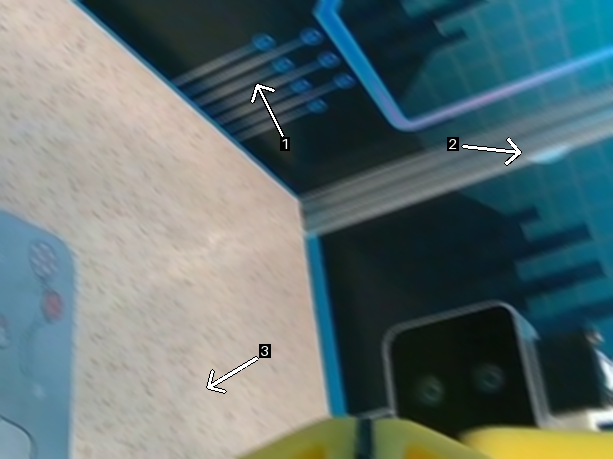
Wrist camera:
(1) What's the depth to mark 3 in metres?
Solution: 0.532
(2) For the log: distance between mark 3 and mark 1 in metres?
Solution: 0.297
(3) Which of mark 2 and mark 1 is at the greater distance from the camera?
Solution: mark 2
